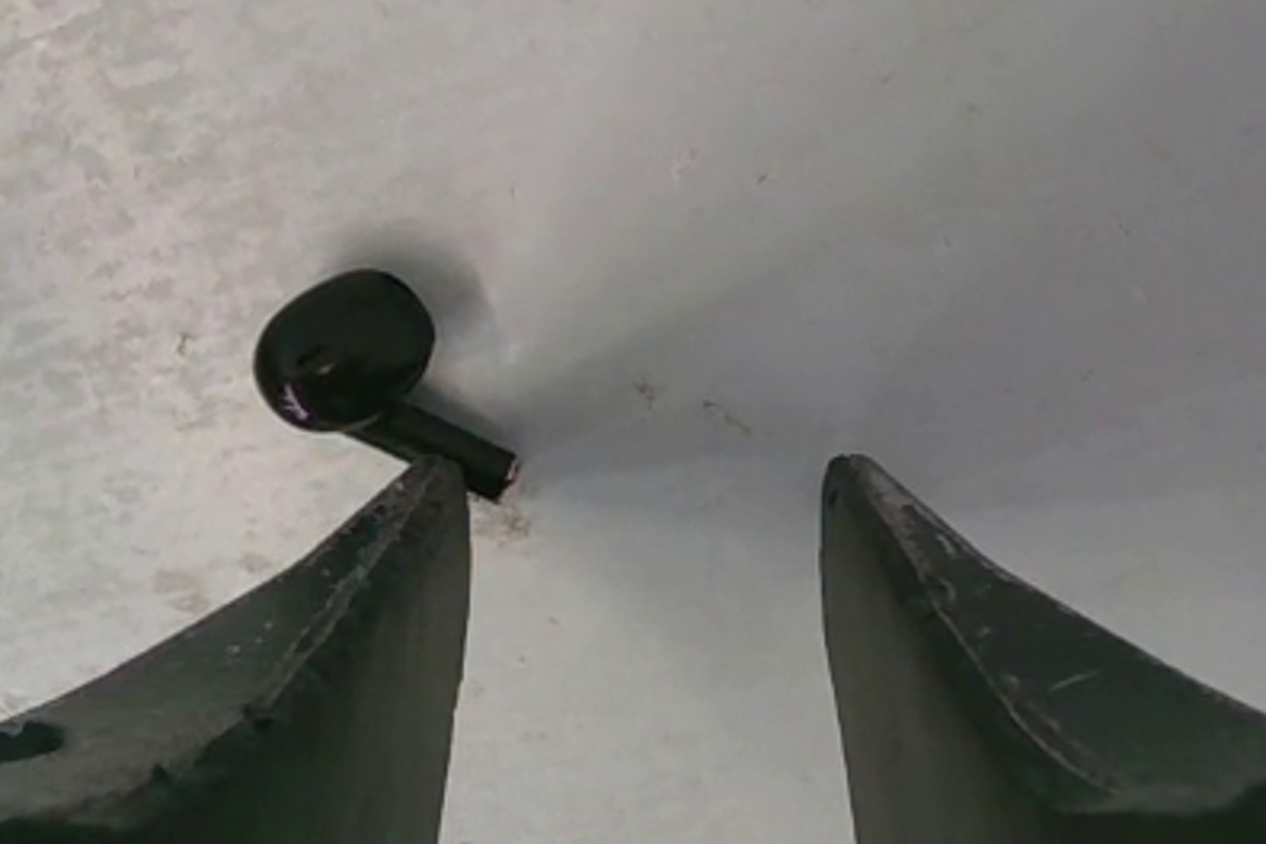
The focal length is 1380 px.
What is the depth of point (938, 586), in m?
0.102
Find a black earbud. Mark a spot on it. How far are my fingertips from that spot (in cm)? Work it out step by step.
Where the fingertips would meet: pixel (637, 481), depth ≈ 14.9 cm
Black earbud: pixel (346, 346), depth ≈ 14.5 cm
Ahead = object depth − fingertip depth = 14.5 − 14.9 = -0.4 cm
Right of the fingertips ≈ -3.1 cm
Down from the fingertips ≈ -1.5 cm
Straight-line distance = √(ahead² + right² + down²) = √((-0.4)² + (-3.1)² + (-1.5)²) = 3.5 cm
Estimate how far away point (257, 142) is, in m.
0.141
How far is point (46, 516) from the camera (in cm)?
16.4
